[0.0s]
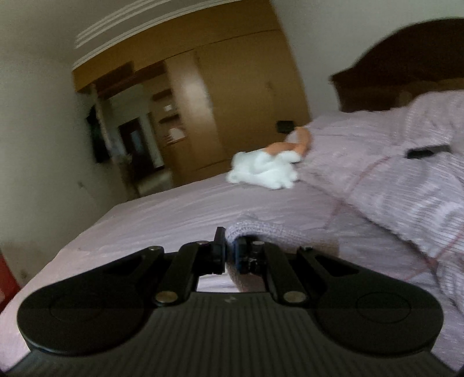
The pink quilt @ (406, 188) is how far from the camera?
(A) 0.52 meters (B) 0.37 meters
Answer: (B) 0.37 meters
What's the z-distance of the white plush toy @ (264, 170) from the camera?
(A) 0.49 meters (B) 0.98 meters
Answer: (B) 0.98 meters
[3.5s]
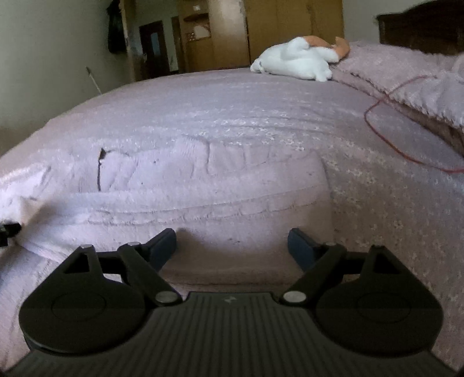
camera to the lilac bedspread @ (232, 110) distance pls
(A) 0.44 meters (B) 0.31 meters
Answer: (A) 0.44 meters
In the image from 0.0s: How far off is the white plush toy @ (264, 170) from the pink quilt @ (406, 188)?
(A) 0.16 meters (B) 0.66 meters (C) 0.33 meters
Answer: (B) 0.66 meters
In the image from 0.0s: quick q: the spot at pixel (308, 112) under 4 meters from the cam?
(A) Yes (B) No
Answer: (A) Yes
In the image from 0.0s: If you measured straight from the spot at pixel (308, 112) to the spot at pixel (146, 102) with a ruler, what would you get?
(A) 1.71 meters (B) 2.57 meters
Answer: (B) 2.57 meters
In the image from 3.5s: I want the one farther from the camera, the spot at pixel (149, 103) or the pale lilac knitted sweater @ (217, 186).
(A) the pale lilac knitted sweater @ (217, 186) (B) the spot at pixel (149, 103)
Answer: (B) the spot at pixel (149, 103)
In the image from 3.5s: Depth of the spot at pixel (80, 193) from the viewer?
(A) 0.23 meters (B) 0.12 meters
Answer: (A) 0.23 meters
